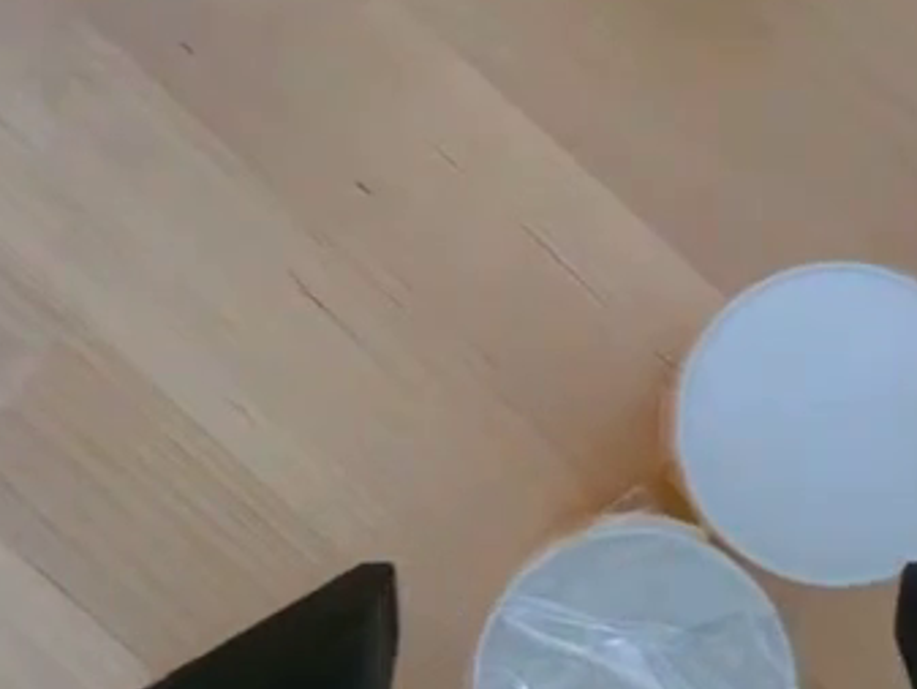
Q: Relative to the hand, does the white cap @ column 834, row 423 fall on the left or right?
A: right
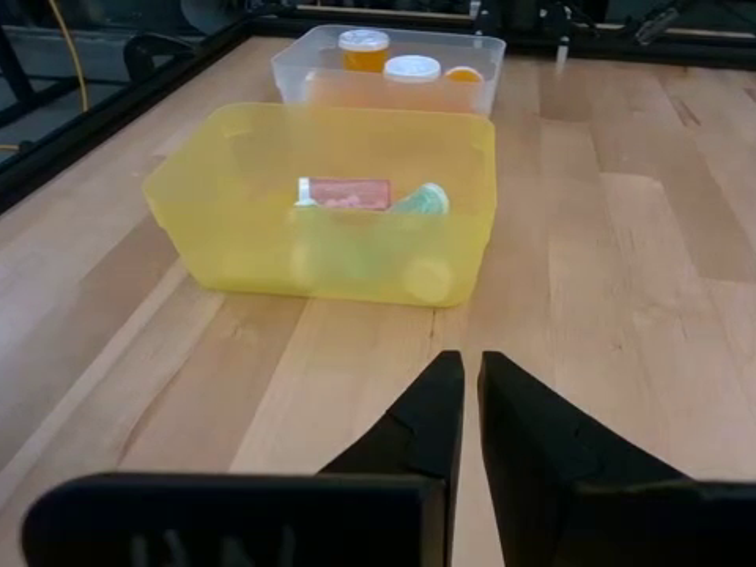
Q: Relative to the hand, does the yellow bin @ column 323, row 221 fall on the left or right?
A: left
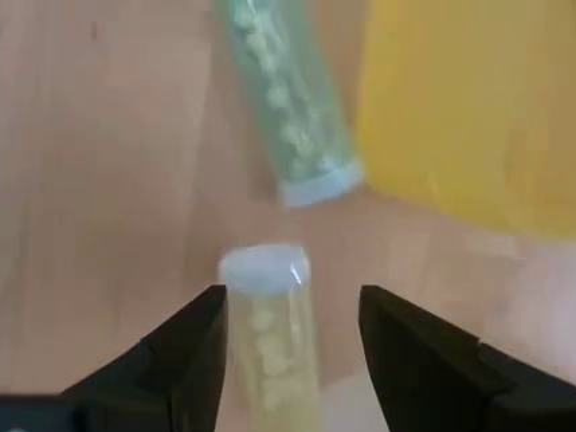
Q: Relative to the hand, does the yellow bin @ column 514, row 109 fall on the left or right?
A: right
